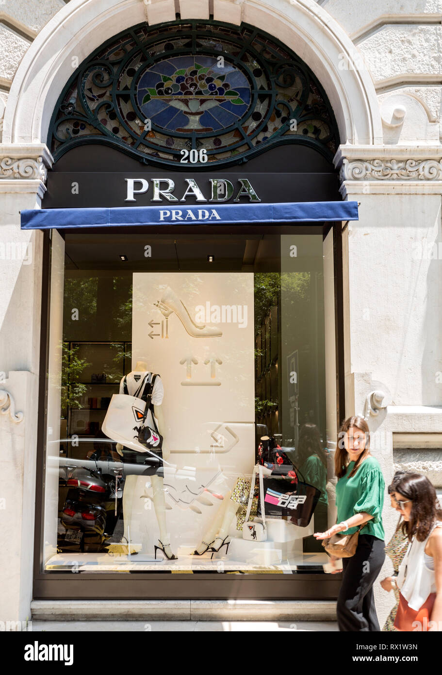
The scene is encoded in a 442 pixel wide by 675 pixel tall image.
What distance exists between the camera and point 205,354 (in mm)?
7527

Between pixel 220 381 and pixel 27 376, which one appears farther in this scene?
pixel 220 381

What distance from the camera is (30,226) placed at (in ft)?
18.5

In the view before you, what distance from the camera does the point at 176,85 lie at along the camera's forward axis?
6664 millimetres

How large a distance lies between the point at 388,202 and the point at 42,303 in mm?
3677

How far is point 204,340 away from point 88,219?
2.41 meters

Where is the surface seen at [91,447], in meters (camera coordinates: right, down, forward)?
(-1.48, 1.26, 6.98)

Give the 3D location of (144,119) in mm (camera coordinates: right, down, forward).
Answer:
(-816, -2335, 6539)

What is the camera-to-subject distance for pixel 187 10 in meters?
6.62

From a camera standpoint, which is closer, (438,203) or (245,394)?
(438,203)

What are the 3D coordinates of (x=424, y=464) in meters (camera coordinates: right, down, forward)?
(1.92, 1.20, 5.77)

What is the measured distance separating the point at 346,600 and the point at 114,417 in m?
3.49

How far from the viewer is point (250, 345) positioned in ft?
24.3

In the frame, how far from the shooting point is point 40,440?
6.18 metres

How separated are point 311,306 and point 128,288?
7.65 feet

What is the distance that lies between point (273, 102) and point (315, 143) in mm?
642

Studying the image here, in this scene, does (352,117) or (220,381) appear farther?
(220,381)

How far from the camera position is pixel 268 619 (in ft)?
19.2

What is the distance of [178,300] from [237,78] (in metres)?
2.63

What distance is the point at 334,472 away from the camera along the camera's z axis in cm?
581

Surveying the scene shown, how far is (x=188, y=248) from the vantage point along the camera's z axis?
23.6ft
